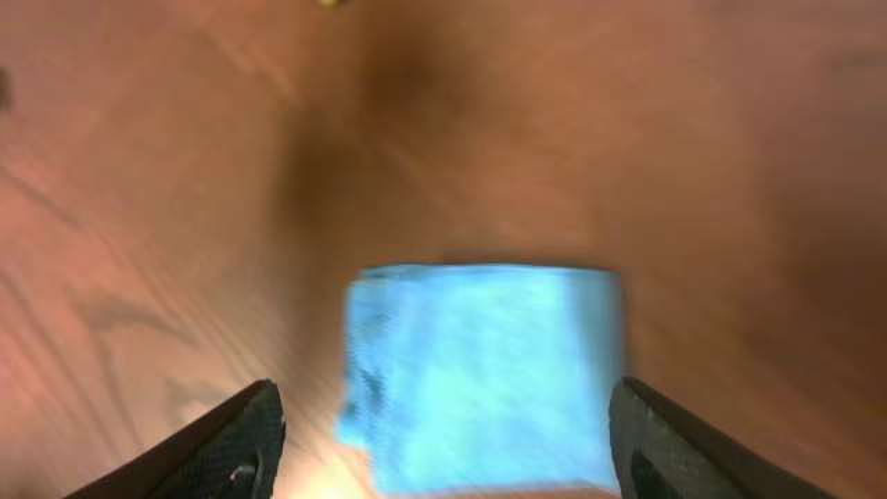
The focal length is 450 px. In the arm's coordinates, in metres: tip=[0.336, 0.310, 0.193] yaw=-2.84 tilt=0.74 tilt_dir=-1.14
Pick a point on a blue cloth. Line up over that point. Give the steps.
Blue cloth: at (485, 341)
Going straight down, the gripper lands at: (473, 398)
Offset right in the image ≈ 0.008 m
Offset up in the image ≈ 0.031 m
Image right, in the arm's axes = (cos(yaw), sin(yaw)) = (cos(-2.84), sin(-2.84)) = (-0.955, -0.297)
Image up, in the arm's axes = (-sin(yaw), cos(yaw)) = (0.297, -0.955)
Move = offset right × image right + offset up × image up = 0.008 × (-0.955, -0.297) + 0.031 × (0.297, -0.955) = (0.002, -0.032) m
New position = tip + move = (0.336, 0.310) + (0.002, -0.032) = (0.338, 0.278) m
Distance to move = √(0.002² + (-0.032)²) = 0.032 m
Already lined up (within 0.02 m)? 0.032 ≥ 0.02, so no
